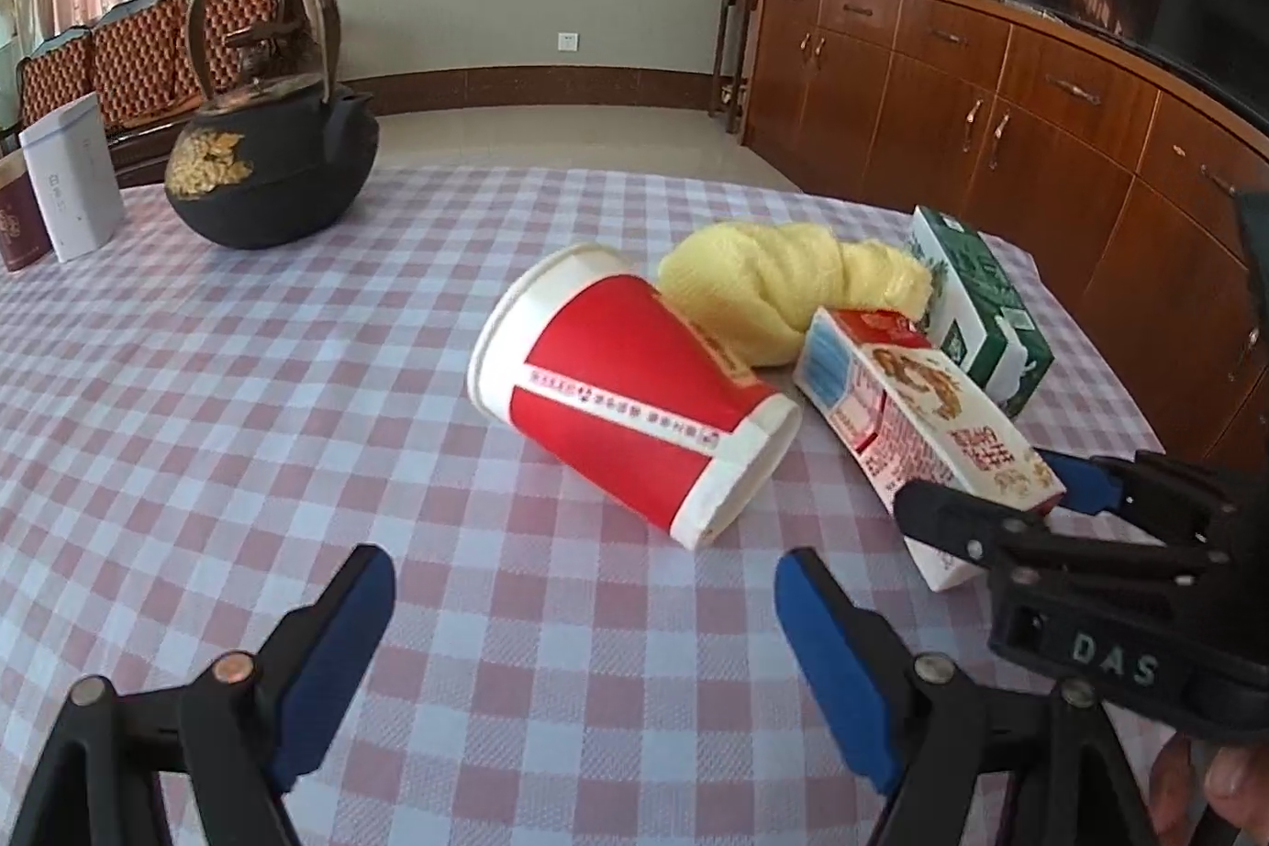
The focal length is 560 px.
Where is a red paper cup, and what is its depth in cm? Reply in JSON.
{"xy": [634, 402], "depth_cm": 14.3}
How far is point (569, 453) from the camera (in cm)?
15.8
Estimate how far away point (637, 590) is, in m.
0.16
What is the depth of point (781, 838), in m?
0.10
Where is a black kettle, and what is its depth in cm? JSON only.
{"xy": [273, 162], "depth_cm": 25.6}
